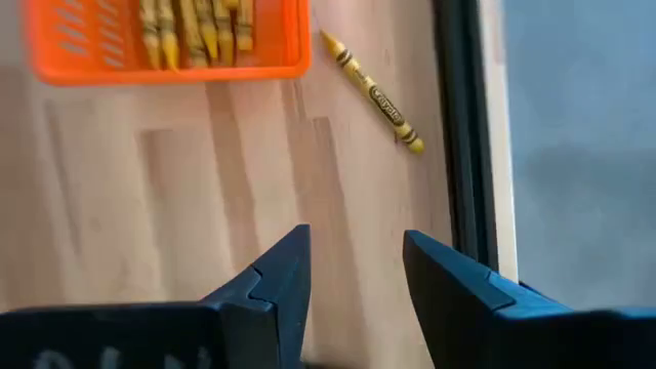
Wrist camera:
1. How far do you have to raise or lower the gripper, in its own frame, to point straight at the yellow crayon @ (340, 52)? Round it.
Move 6 cm up.
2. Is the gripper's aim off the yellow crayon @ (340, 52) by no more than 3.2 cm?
No.
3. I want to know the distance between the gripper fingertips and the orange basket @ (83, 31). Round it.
About 16 cm from the orange basket @ (83, 31).
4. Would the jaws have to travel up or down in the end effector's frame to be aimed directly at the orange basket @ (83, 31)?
The gripper should go up.
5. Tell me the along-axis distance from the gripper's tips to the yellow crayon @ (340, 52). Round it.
12 cm from the fingertips.
